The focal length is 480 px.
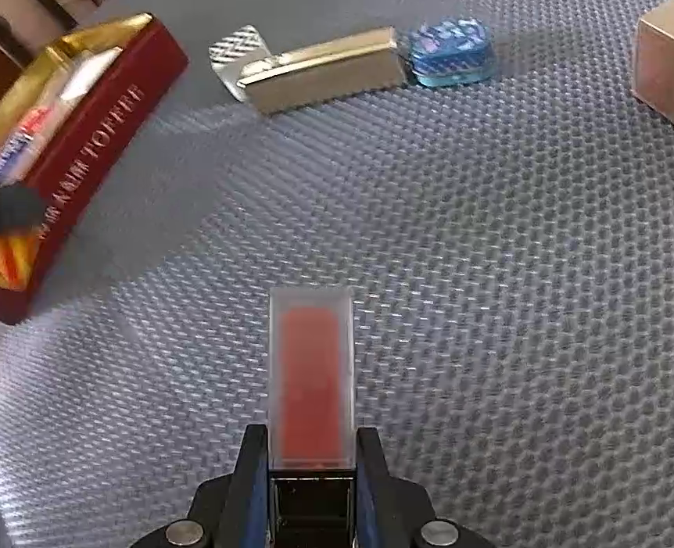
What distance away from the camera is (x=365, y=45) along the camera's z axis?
231 millimetres

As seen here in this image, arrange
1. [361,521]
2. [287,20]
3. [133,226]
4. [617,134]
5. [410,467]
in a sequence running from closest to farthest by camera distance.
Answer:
1. [361,521]
2. [410,467]
3. [617,134]
4. [133,226]
5. [287,20]

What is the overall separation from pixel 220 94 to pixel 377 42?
12.6 cm

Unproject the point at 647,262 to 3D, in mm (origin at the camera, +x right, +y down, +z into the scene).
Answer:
(115, -7, 154)

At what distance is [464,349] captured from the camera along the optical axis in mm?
166

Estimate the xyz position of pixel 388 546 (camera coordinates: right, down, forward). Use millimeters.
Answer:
(9, 45, 72)

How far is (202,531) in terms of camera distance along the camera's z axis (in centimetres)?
7.2

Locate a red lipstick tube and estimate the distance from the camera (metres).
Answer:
[313, 382], 0.102 metres

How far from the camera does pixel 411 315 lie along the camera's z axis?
0.181m

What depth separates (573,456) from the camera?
0.442 ft

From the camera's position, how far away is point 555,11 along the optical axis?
0.235 meters

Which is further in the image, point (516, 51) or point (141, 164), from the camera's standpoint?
point (141, 164)

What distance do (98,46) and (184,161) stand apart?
20.1 cm

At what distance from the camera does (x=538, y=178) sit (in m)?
0.188

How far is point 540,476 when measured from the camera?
13.6 cm

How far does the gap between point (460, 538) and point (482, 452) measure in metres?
0.079

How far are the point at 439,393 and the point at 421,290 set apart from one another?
1.62 inches

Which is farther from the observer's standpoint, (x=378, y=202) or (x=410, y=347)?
(x=378, y=202)
